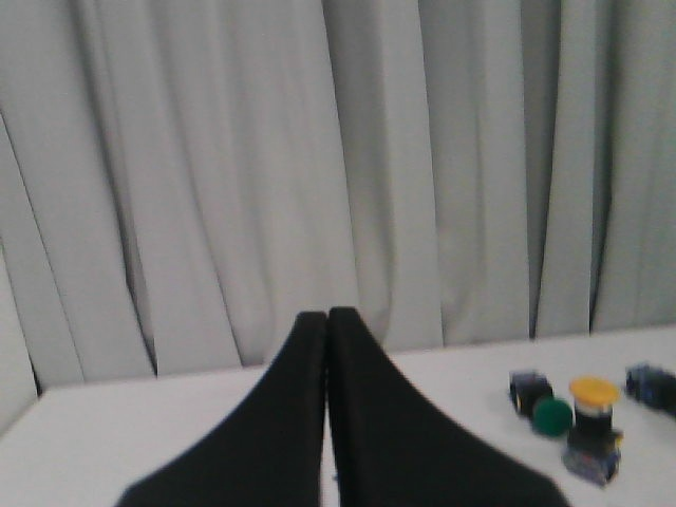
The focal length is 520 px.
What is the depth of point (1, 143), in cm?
59.3
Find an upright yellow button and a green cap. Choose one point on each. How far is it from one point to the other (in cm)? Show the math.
Upright yellow button: pixel (594, 394), depth: about 43.1 cm
Green cap: pixel (551, 417), depth: about 49.2 cm
Difference across the image: about 4.2 cm
Depth difference = 49.2 - 43.1 = 6.1 cm
Total distance = sqrt(difference across the image^2 + depth difference^2) = sqrt(4.2^2 + 6.1^2) = 7.4 cm
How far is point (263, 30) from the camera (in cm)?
58.0
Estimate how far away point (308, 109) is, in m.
0.601
